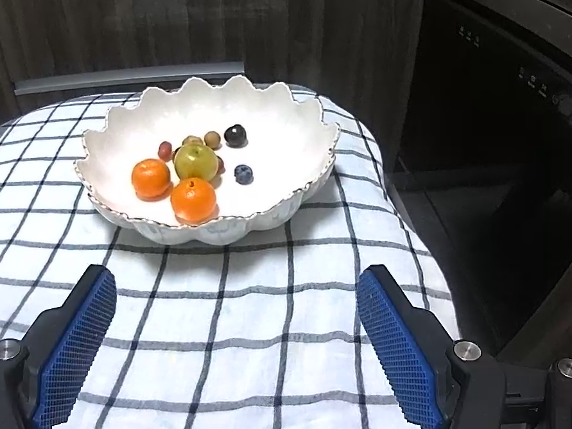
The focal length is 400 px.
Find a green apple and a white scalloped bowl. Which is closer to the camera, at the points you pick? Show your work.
Green apple: pixel (193, 160), depth ≈ 41.4 cm
White scalloped bowl: pixel (289, 149), depth ≈ 47.5 cm
Compare the depths: 41.4 < 47.5
Closer: green apple
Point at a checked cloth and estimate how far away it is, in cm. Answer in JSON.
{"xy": [236, 415], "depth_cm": 23.4}
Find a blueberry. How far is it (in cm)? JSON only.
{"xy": [236, 134], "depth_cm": 49.8}
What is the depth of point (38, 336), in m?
0.076
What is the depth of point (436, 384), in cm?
6.4
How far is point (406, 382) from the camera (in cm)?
7.4
